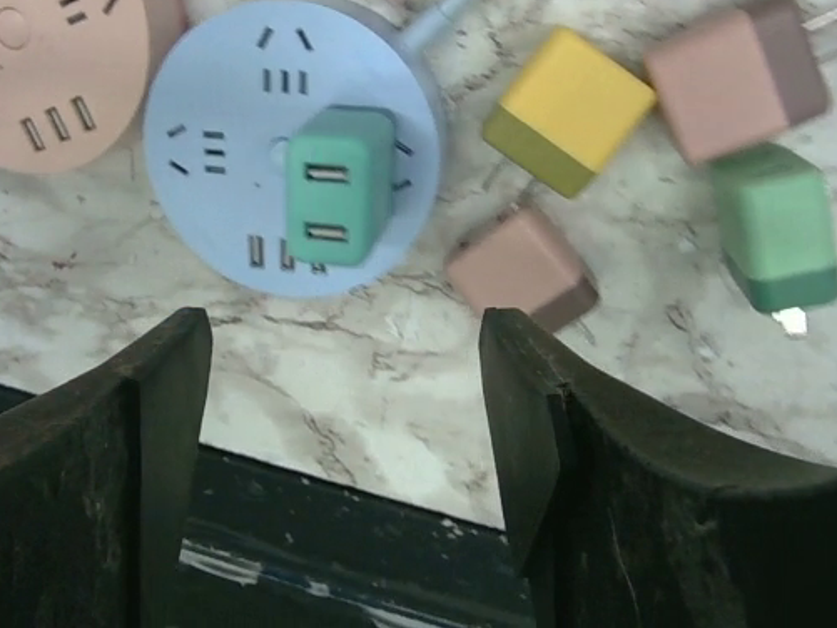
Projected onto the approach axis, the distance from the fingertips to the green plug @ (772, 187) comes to 2.7 inches.
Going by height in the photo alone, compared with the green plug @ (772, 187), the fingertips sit lower.
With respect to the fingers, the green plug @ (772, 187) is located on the right.
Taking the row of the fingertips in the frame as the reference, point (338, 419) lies below it.
